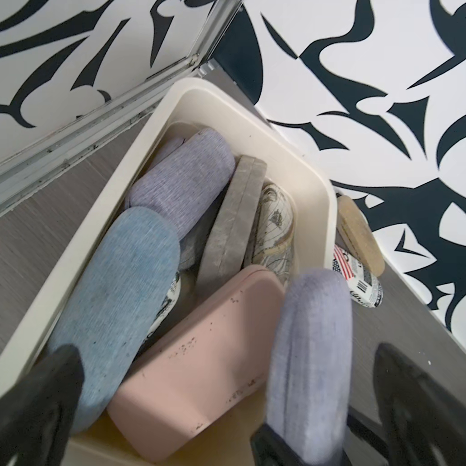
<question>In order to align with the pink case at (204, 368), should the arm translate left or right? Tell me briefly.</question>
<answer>To reach the pink case at (204, 368), the hand has to go left.</answer>
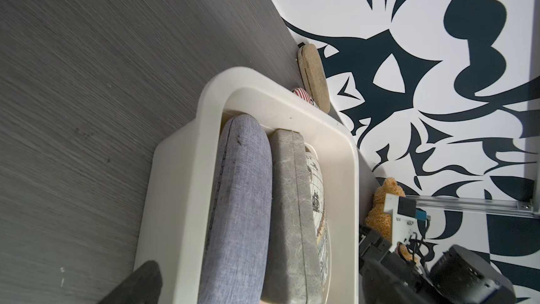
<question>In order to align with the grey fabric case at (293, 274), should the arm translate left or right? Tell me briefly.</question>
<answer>To reach the grey fabric case at (293, 274), the hand has to go right.</answer>
